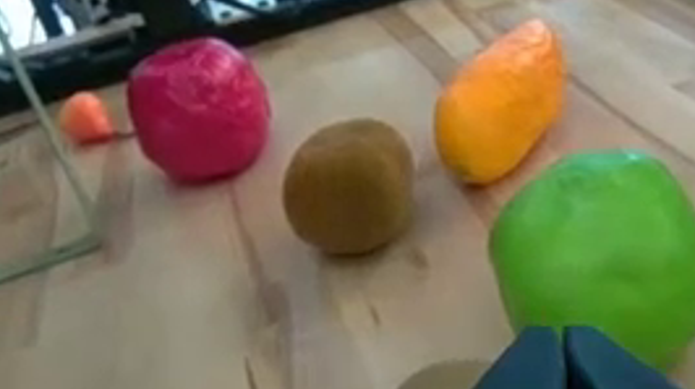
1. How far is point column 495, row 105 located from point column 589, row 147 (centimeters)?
About 6.2 cm.
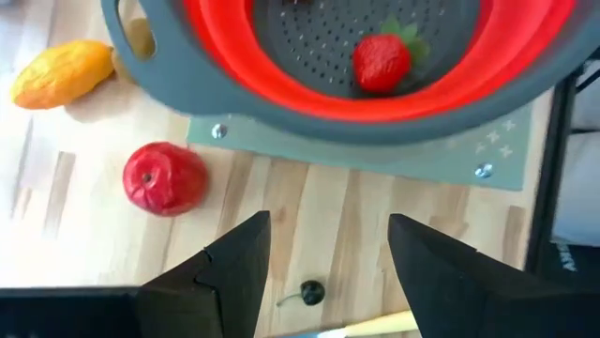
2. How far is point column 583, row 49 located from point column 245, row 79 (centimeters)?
About 13.4 cm.
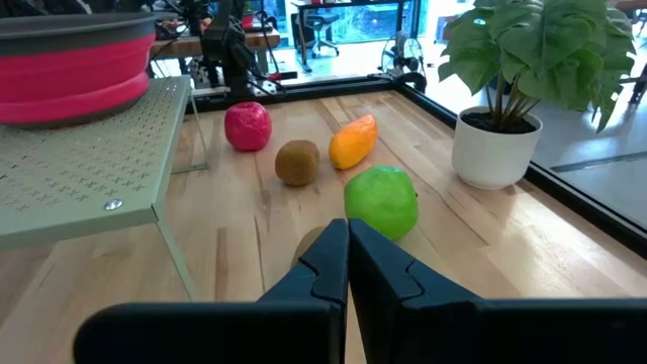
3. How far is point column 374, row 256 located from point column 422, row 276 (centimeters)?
About 1.3 cm.
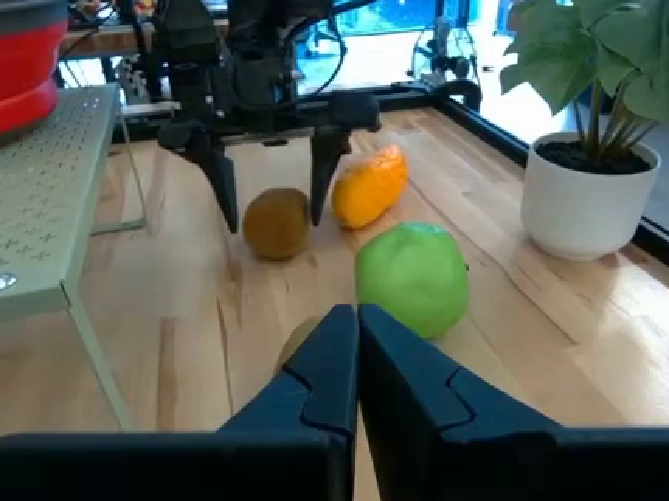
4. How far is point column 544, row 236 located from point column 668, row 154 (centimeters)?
About 288.8 cm.
